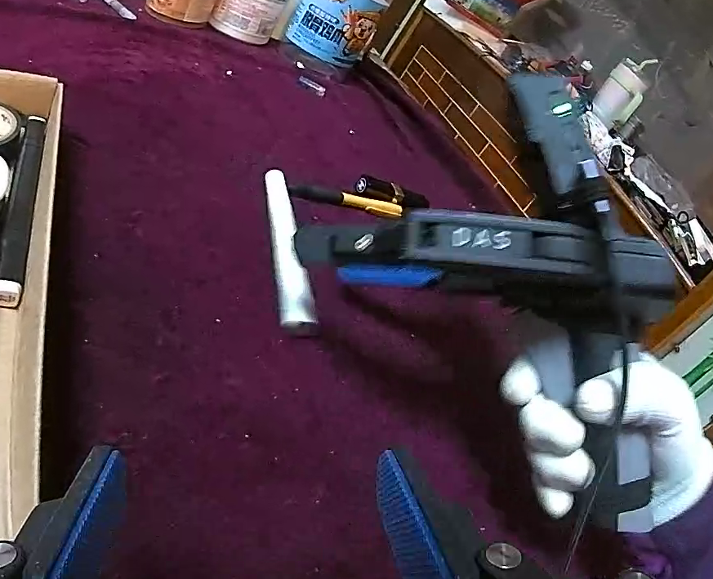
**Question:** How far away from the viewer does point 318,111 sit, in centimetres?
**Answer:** About 51.3 centimetres from the camera.

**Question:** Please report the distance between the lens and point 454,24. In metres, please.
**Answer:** Somewhere near 1.328 metres.

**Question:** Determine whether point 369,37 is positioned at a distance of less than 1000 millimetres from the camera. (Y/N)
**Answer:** Y

